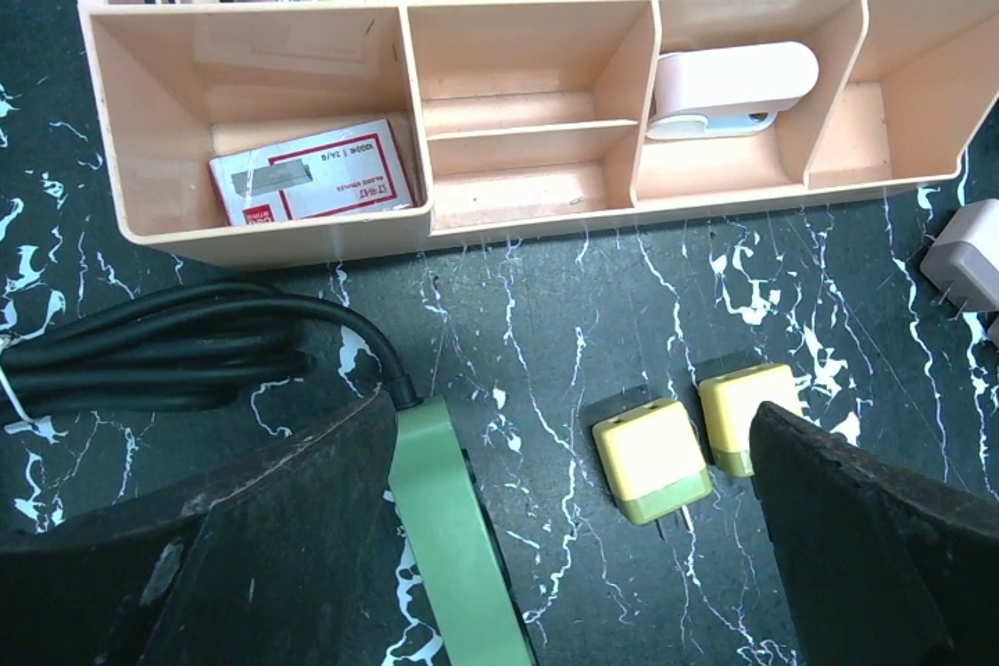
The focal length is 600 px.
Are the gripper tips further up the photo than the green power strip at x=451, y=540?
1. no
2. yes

2

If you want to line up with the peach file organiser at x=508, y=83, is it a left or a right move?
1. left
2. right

1

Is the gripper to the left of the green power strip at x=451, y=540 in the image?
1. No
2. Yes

1

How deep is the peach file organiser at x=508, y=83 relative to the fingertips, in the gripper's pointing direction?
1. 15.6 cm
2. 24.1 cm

1

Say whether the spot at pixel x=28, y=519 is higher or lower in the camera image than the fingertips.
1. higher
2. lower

2

